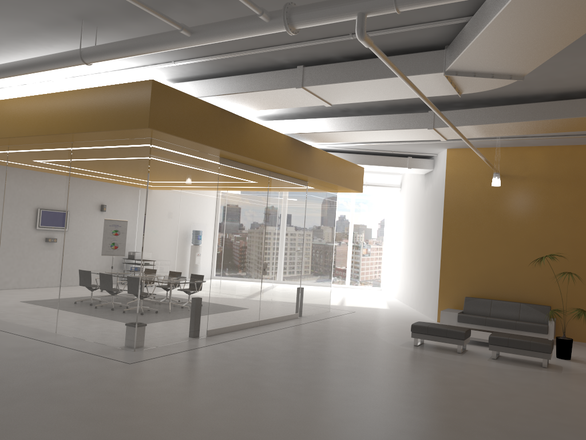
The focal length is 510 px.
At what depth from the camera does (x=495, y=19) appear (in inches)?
192

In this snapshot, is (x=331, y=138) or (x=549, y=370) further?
(x=331, y=138)

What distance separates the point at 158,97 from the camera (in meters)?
7.27

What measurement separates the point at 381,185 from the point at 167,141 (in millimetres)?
11755

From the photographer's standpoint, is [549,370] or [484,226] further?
[484,226]

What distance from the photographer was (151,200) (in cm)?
790

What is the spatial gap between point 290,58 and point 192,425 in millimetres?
5109

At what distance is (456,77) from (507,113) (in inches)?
92.3

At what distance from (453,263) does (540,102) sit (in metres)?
5.63

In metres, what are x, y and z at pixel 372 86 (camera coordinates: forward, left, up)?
(7.19, -1.12, 1.89)

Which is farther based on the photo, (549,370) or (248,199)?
(248,199)

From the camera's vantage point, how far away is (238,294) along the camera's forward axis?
32.9 ft

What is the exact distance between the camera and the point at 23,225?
930cm

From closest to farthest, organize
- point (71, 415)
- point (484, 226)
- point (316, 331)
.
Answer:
point (71, 415) < point (316, 331) < point (484, 226)

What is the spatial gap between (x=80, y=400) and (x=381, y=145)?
999 cm

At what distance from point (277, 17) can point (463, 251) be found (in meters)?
9.45

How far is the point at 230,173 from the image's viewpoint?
9.64m

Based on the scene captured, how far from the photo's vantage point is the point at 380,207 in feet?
69.8

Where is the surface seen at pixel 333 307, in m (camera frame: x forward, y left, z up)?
(14.50, -1.17, -2.51)

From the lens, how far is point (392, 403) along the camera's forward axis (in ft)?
19.8

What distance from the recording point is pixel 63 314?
8581 mm

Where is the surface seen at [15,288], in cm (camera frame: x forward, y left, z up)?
(930, 509, -125)

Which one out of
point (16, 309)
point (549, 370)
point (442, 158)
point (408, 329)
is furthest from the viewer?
point (442, 158)
